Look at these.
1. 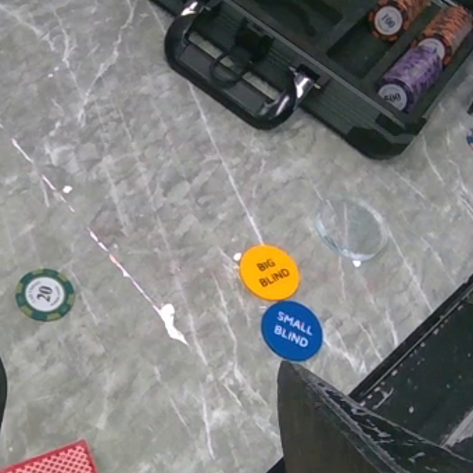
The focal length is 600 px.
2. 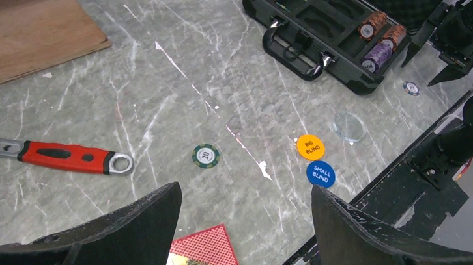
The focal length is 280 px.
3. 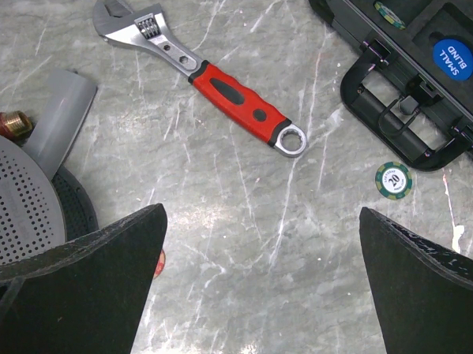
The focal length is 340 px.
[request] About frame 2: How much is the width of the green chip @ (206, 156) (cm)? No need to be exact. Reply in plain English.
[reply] 4 cm
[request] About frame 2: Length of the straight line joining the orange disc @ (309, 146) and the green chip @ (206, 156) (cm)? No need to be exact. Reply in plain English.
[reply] About 17 cm, straight-line.
